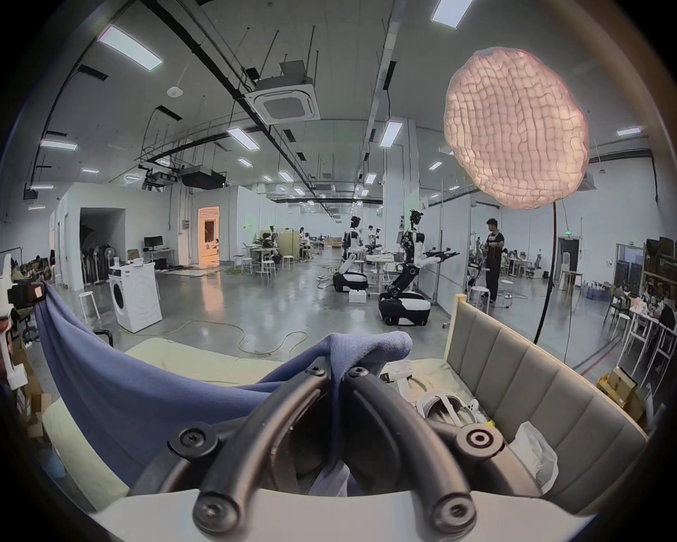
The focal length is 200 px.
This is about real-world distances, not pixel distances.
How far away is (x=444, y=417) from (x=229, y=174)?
8380mm

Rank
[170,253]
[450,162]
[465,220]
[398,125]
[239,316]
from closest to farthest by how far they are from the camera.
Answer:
[465,220], [239,316], [398,125], [170,253], [450,162]

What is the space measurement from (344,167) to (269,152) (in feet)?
10.324

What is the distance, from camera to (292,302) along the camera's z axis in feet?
11.244

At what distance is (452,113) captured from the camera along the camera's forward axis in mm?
762

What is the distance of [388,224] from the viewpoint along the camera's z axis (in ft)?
18.637

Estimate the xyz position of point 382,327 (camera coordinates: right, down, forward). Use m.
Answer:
(0.569, 0.736, 2.509)

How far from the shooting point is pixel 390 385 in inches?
31.67

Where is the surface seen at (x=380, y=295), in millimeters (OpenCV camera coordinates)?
(606, 349, 2819)

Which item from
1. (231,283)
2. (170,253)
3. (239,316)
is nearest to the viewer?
(239,316)

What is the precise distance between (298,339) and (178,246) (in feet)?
21.495

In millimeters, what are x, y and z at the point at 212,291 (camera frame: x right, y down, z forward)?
(-2730, 434, 3756)

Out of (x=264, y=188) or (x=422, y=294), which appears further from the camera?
(x=264, y=188)

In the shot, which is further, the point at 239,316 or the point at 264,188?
the point at 264,188

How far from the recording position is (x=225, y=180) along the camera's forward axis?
6.169 meters

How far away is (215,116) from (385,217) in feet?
20.024

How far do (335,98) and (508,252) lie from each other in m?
9.263

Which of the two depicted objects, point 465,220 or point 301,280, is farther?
point 301,280

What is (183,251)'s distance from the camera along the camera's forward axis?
19.420 feet

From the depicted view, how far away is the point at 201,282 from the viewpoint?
4.397 meters

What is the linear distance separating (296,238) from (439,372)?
6.451 metres

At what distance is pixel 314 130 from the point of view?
19.278 feet

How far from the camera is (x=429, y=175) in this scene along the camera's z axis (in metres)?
6.916
